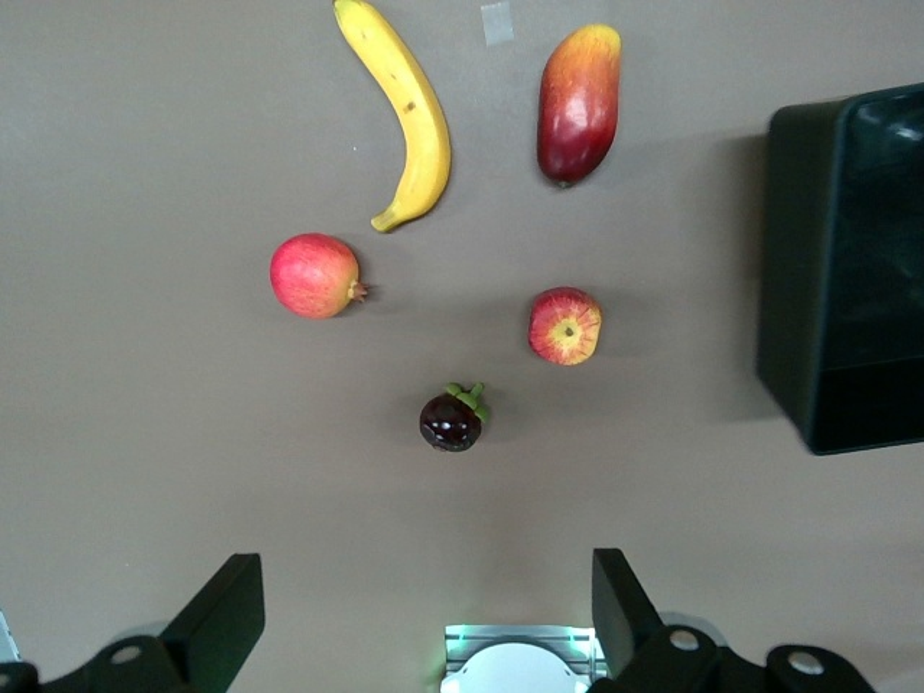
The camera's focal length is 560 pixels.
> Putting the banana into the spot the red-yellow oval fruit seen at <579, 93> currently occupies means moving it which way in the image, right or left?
right
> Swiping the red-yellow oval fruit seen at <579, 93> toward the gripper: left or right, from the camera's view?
left
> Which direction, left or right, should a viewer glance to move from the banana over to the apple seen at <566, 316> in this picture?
right
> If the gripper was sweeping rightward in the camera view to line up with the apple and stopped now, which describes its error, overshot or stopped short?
stopped short
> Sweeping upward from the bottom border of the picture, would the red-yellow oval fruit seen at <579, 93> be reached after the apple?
yes
